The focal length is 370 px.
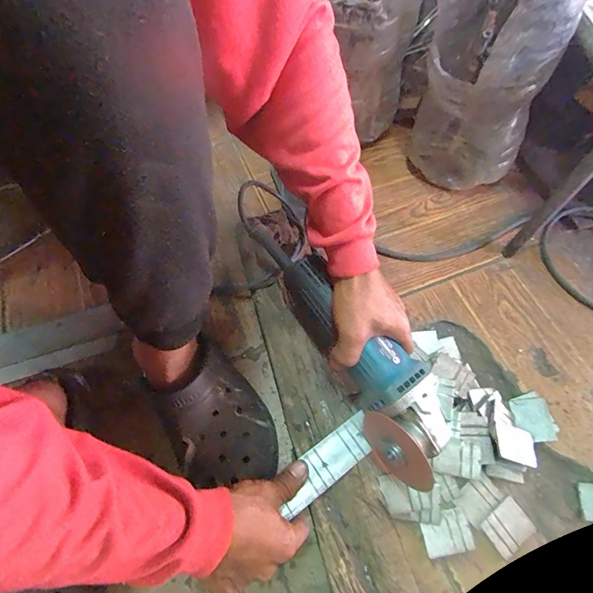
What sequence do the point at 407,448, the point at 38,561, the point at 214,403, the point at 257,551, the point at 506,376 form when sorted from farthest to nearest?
the point at 506,376
the point at 214,403
the point at 407,448
the point at 257,551
the point at 38,561

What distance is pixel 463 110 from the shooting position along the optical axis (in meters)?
0.507

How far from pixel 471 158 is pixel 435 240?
0.137 meters

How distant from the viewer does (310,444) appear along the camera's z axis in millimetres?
405

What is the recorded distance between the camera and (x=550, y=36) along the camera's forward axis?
0.418m

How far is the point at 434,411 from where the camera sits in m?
0.353

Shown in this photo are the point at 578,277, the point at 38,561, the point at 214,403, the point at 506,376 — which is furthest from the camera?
the point at 578,277

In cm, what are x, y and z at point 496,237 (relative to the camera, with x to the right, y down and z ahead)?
(31.8, -9.4, 58.2)

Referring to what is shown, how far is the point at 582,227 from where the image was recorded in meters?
0.597

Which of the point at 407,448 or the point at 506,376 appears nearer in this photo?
the point at 407,448

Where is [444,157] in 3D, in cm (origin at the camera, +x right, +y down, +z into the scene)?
(24.1, -22.6, 59.6)

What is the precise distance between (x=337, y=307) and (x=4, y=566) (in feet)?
0.954

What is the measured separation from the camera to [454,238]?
58.3 centimetres

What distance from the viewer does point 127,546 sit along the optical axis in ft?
0.766

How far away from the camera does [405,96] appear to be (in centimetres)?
63.6

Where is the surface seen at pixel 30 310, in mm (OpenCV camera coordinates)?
(-361, 19, 497)

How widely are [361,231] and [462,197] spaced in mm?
372

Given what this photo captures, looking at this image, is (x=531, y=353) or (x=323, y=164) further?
(x=531, y=353)

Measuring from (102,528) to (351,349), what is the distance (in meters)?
0.233

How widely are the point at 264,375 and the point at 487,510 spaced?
0.960 feet

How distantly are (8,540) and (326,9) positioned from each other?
1.321 feet

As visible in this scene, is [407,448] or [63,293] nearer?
[407,448]

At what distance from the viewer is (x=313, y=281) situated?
402mm
